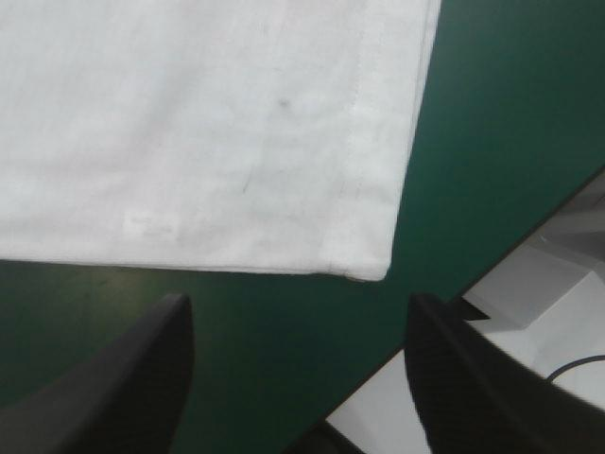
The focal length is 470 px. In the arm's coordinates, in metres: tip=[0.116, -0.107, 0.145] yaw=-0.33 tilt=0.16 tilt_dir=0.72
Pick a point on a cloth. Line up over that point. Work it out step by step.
Cloth: pixel (192, 134)
Where the gripper would land: (288, 248)
Error right in the image ≈ -0.035 m
Error up in the image ≈ 0.045 m
Image right, in the arm's axes = (cos(yaw), sin(yaw)) = (cos(-0.33), sin(-0.33)) = (0.946, -0.324)
Image up, in the arm's axes = (-sin(yaw), cos(yaw)) = (0.324, 0.946)
Move = error right · image right + error up · image up = -0.035 · (0.946, -0.324) + 0.045 · (0.324, 0.946) = (-0.019, 0.054) m
Target = tip + move = (0.116, -0.107) + (-0.019, 0.054) = (0.097, -0.053) m
Distance to move = √((-0.019)² + 0.054²) = 0.057 m
Lined up to begin with (within 0.02 m)? 0.057 ≥ 0.02, so no
